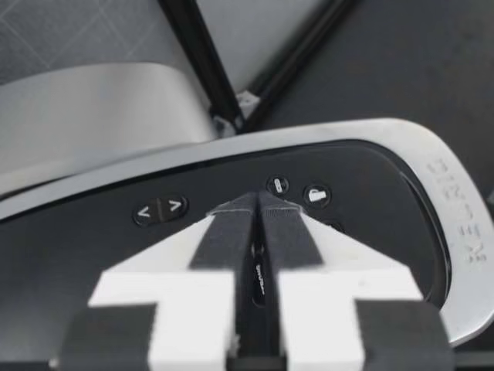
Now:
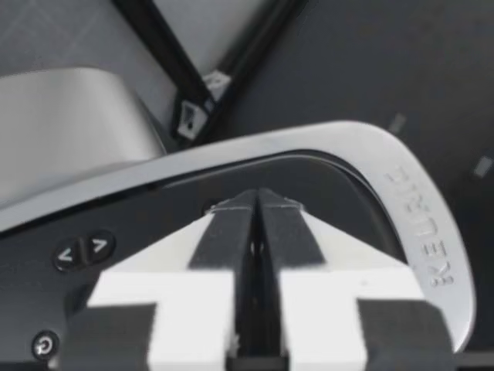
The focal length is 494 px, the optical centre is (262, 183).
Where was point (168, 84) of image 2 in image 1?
[204, 98]
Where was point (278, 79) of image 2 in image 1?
[304, 103]
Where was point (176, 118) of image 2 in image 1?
hidden
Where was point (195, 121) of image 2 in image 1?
[225, 135]
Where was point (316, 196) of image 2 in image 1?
[366, 178]
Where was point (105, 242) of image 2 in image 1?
[179, 203]
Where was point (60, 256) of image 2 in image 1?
[139, 213]
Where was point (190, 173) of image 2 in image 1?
[256, 151]
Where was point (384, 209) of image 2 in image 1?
[425, 194]
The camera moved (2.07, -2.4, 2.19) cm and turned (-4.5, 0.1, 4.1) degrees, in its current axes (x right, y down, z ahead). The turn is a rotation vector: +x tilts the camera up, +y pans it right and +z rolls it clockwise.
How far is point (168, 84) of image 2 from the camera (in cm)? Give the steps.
Same point in image 1: (204, 98)
Lens distortion: small
Without the rotation = (204, 98) rotated by (4.5, -0.1, -4.1) degrees = (195, 62)
Shift in x = 195 - 168 = 27 px
Pixels from centre = 195 - 262 = -67 px
Depth = (focal length * move right - pixels from centre * move ahead) / shift = (494 * 2.07 - (-67) * 2.19) / 27 = (1022.58 - (-146.73)) / 27 = 1169.31 / 27 = 43.3 cm
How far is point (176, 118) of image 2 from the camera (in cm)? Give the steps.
Same point in image 1: hidden, so can't triangulate
Estimated depth ~ 48.6 cm
